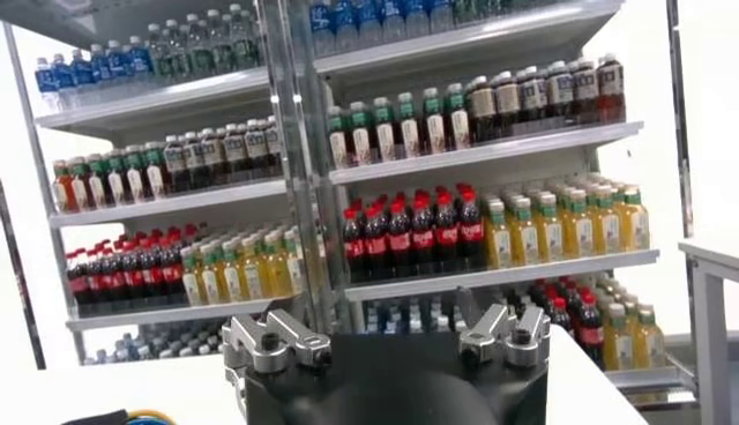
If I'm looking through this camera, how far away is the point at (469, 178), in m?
1.431 metres
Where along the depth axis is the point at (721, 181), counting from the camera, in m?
1.428 metres
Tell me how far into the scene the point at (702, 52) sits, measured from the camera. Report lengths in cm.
137.5 centimetres
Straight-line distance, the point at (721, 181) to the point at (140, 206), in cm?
208.0 centimetres
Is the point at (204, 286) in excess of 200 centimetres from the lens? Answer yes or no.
no
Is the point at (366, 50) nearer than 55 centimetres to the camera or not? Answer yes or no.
no
